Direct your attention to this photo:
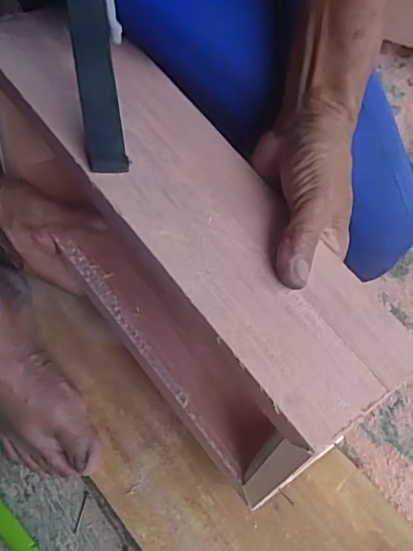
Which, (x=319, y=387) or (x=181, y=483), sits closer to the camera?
(x=319, y=387)

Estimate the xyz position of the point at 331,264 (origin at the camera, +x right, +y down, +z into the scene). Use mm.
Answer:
(86, -5, 359)

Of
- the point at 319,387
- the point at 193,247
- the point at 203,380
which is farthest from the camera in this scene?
the point at 203,380

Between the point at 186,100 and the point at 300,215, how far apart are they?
14.9 cm

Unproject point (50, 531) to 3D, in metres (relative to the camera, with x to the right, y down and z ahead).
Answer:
(-0.146, 0.241, 0.464)

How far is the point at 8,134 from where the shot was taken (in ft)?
1.580

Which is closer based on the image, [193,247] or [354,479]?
[193,247]

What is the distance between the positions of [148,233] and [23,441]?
0.250 metres

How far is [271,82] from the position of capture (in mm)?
431

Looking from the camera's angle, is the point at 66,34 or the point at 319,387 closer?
the point at 319,387

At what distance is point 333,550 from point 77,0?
0.436m

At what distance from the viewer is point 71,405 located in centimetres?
46.1

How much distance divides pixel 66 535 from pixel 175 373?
19.7 centimetres

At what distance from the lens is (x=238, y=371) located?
0.425 m

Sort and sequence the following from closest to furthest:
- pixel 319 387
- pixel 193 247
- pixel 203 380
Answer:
pixel 319 387 < pixel 193 247 < pixel 203 380

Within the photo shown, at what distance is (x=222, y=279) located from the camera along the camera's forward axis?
0.332 m

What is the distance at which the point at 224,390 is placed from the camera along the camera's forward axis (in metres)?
0.415

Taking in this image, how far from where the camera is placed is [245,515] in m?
0.422

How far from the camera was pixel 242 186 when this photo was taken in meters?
0.387

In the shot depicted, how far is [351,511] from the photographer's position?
0.415 m

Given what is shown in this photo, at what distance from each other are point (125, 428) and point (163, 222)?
0.721 feet

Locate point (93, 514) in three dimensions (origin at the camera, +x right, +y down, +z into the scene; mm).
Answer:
(-107, 228, 468)

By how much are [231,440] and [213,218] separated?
16.9 centimetres
